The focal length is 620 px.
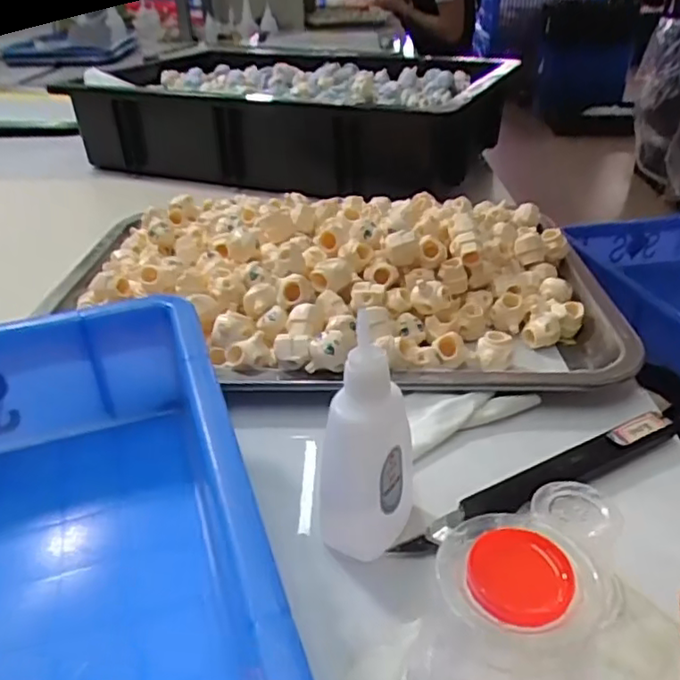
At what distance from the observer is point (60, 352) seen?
0.282 meters

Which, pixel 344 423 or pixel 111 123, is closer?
pixel 344 423

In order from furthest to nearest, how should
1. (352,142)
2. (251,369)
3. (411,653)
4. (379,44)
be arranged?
(379,44)
(352,142)
(251,369)
(411,653)

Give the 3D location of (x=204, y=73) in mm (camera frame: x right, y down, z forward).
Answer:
(-166, -328, 761)

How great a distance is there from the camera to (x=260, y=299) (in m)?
0.349

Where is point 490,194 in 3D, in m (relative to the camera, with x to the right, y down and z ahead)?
(0.179, -0.173, 0.736)

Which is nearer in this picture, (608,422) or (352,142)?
(608,422)

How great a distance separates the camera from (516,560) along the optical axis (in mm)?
153

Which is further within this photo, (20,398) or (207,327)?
(207,327)

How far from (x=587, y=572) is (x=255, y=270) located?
258mm

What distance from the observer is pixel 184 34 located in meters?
1.467

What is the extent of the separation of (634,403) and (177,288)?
0.874ft

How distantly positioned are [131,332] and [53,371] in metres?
0.040

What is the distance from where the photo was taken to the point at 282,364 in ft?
1.052

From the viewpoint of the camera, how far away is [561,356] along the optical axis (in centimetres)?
36.1

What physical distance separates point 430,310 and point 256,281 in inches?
4.05

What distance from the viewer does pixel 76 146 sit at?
0.759m

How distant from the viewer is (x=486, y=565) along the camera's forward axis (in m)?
0.152

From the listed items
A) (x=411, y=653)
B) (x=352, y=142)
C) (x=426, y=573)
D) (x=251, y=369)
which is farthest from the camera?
(x=352, y=142)

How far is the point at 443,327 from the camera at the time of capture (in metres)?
0.355

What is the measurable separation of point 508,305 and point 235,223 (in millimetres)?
207

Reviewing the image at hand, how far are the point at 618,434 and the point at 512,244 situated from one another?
17.8 centimetres

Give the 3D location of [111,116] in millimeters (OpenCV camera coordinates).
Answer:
(-235, -231, 639)
